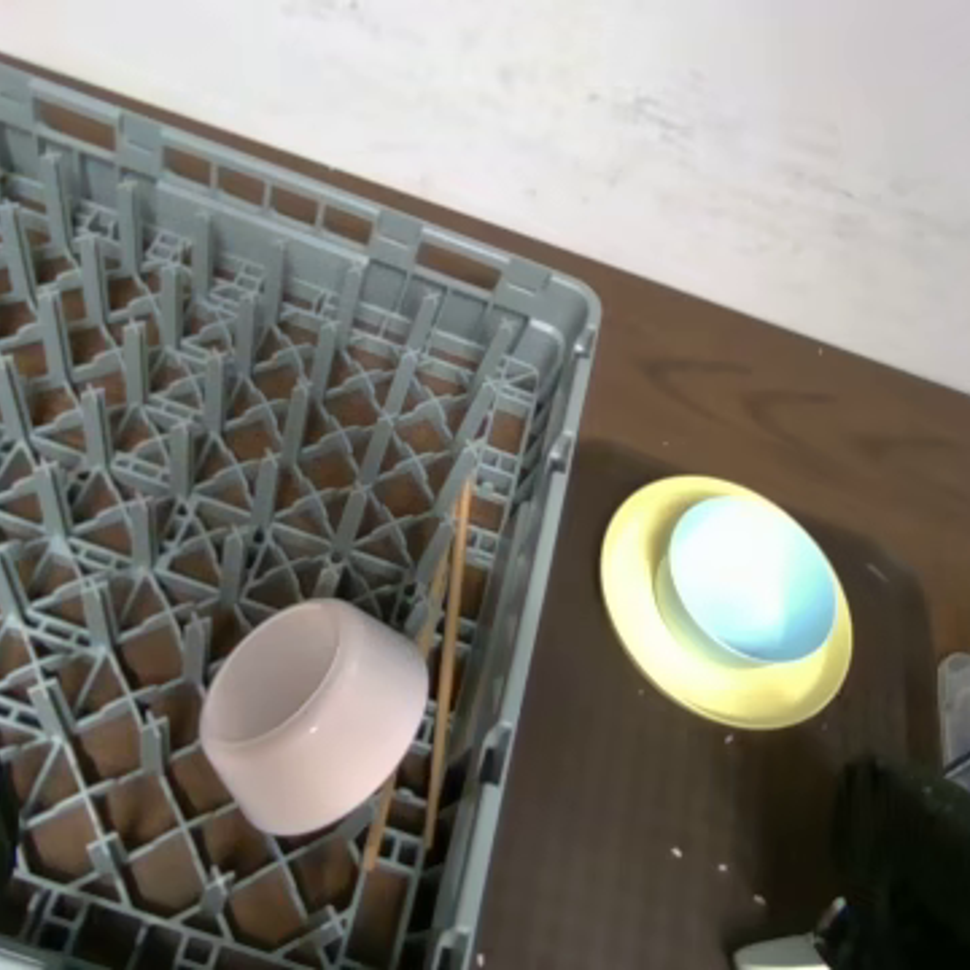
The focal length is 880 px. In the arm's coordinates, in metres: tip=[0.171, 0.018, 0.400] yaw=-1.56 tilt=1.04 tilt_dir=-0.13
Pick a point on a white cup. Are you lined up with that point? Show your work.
White cup: at (313, 704)
Where the gripper would land, going straight down: below the image
Offset right in the image: about 0.025 m
Offset up in the image: about 0.106 m
Image right, in the arm's axes = (cos(yaw), sin(yaw)) = (cos(-1.56), sin(-1.56)) = (0.011, -1.000)
Image up, in the arm's axes = (-sin(yaw), cos(yaw)) = (1.000, 0.011)
Move = offset right * image right + offset up * image up = 0.025 * (0.011, -1.000) + 0.106 * (1.000, 0.011) = (0.106, -0.024) m
Target = tip + move = (0.171, 0.018) + (0.106, -0.024) = (0.277, -0.006) m
Length of the move = sqrt(0.106^2 + (-0.024)^2) = 0.109 m
Lined up (within 0.02 m)? 0.109 >= 0.02, so no
